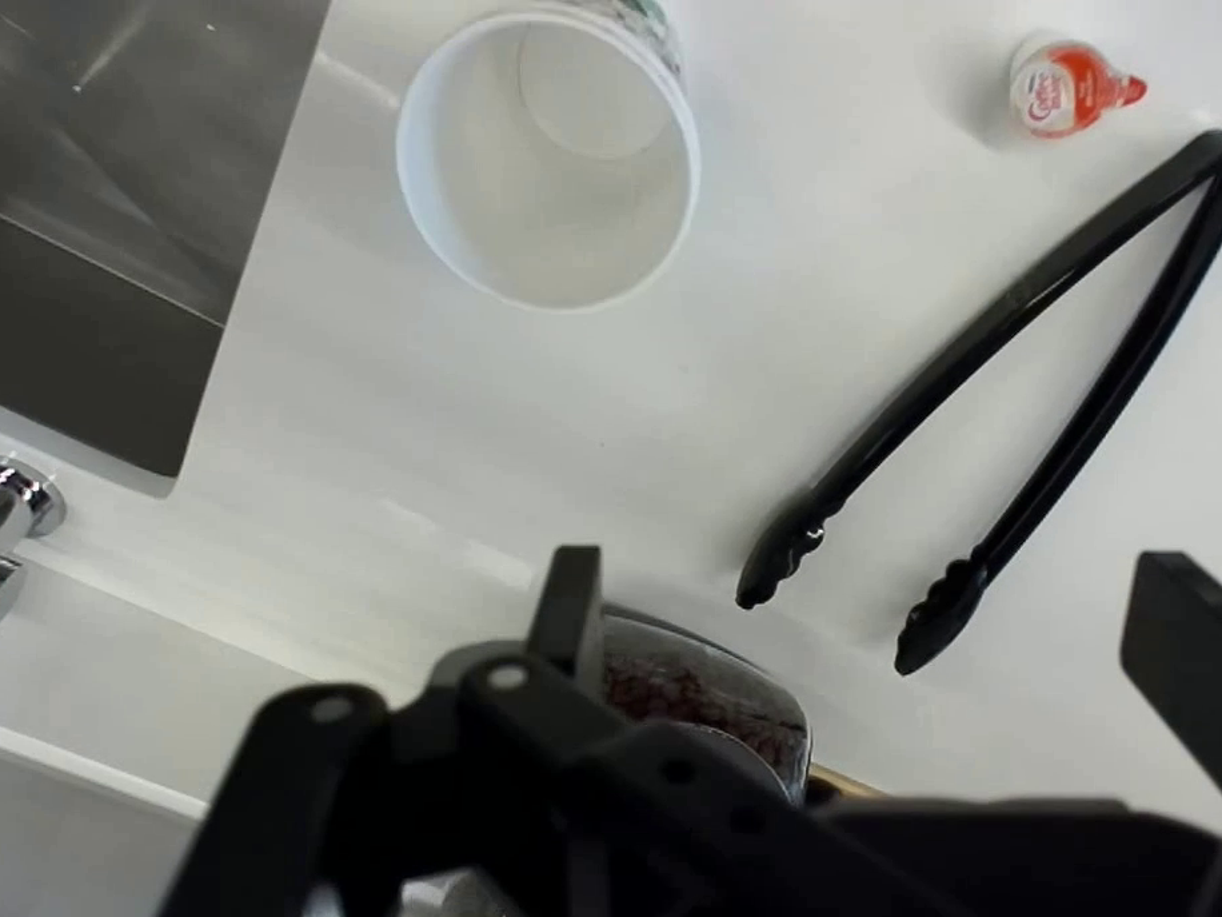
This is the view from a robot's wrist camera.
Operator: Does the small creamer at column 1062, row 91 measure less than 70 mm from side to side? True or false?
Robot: True.
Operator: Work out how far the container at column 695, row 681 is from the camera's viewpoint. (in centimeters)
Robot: Approx. 50.2 cm.
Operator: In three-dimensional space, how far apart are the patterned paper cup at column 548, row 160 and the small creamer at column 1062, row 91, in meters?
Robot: Approx. 0.188 m.
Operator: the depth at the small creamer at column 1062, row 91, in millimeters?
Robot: Approx. 349 mm.
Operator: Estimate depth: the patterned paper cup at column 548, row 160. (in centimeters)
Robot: Approx. 37.1 cm.
